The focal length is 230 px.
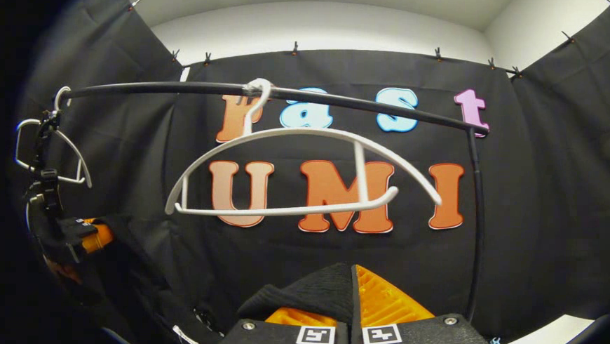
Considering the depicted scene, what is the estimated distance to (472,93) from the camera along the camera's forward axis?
0.846 m

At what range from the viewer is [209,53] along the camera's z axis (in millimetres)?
1169

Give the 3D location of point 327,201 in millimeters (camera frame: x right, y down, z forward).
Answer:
(88, 135, 903)

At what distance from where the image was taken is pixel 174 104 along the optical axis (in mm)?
1002

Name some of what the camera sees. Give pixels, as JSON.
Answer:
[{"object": "garment", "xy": [313, 291]}]

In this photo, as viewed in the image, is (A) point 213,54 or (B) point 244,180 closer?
(B) point 244,180

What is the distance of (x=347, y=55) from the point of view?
3.361 feet

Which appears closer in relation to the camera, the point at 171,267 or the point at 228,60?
the point at 171,267

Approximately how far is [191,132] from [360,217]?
0.928 meters

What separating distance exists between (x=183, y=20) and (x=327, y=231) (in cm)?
233.0

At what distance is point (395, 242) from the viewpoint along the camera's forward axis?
79.2cm

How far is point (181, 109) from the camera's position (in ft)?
3.354

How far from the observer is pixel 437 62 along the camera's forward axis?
919mm

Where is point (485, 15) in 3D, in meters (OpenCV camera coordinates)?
(1.722, -1.805, 1.127)

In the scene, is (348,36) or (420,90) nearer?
(420,90)

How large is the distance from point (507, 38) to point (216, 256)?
2942mm

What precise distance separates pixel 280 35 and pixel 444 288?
2138 millimetres

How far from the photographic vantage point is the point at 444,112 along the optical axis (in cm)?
86.4
